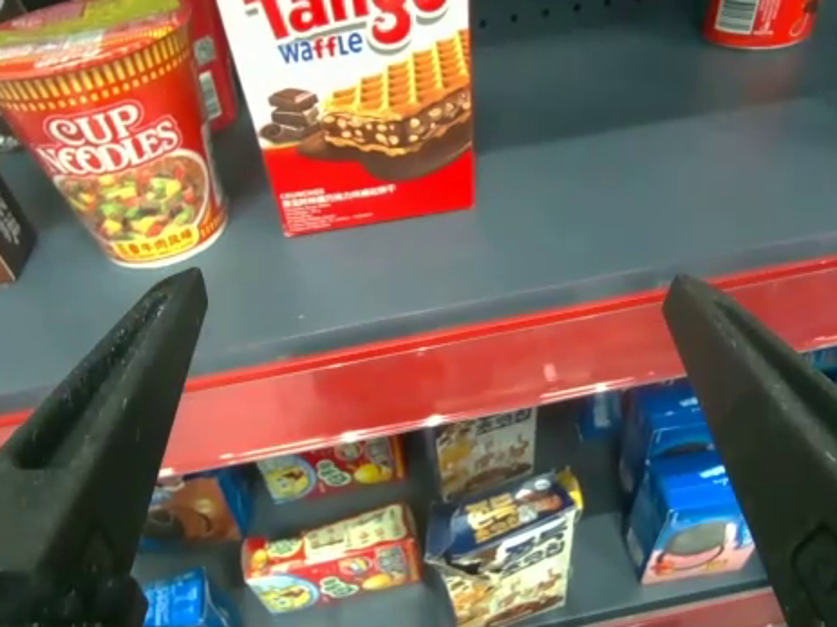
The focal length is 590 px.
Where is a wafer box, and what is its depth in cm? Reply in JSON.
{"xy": [355, 67], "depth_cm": 24.0}
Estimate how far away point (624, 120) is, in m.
0.347
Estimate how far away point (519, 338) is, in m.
0.245
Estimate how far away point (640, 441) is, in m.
0.550
